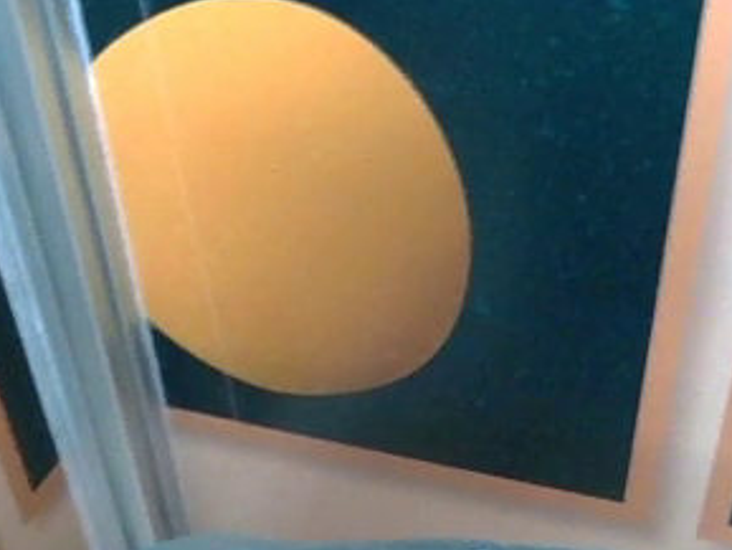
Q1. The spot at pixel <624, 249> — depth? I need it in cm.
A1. Looks like 35.3 cm.

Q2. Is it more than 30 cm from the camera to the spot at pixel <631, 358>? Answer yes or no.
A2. yes

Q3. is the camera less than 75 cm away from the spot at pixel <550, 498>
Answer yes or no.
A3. yes

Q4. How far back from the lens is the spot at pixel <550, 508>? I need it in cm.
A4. It's about 43.3 cm away.

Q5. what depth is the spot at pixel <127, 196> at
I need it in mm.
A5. Depth: 414 mm.

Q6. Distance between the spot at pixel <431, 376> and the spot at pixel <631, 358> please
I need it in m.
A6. Around 0.082 m, point to point.

